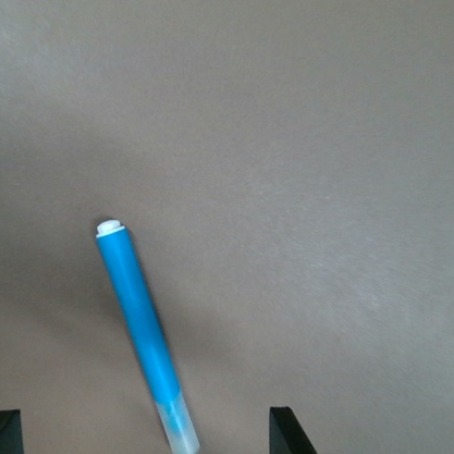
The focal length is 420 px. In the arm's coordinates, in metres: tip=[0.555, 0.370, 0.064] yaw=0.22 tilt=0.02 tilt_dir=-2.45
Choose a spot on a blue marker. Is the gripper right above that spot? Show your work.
Blue marker: pixel (144, 327)
Spot straight below the gripper: (153, 366)
Offset right in the image ≈ -0.004 m
Offset up in the image ≈ 0.020 m
Image right, in the arm's axes = (cos(yaw), sin(yaw)) = (cos(0.22), sin(0.22)) = (0.976, 0.218)
Image up, in the arm's axes = (-sin(yaw), cos(yaw)) = (-0.218, 0.976)
Move = offset right × image right + offset up × image up = -0.004 × (0.976, 0.218) + 0.020 × (-0.218, 0.976) = (-0.008, 0.019) m
New position = tip + move = (0.555, 0.370) + (-0.008, 0.019) = (0.547, 0.389) m
Distance to move = √((-0.008)² + 0.019²) = 0.021 m
Lined up (within 0.02 m)? 0.021 ≥ 0.02, so no
